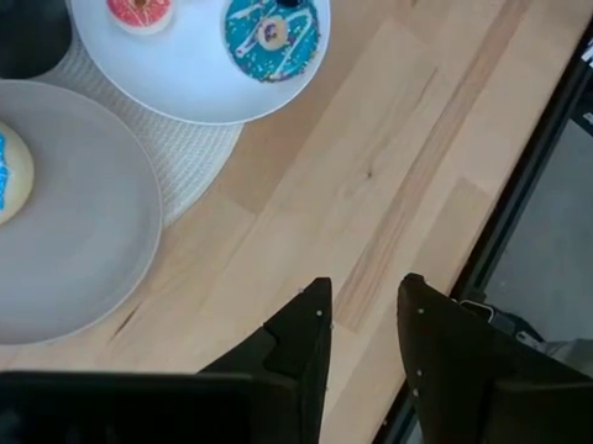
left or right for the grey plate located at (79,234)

Left.

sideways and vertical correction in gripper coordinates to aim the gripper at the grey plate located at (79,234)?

Left by 7.5 in, down by 2.1 in.

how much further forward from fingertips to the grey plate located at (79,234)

Roughly 7.2 in.

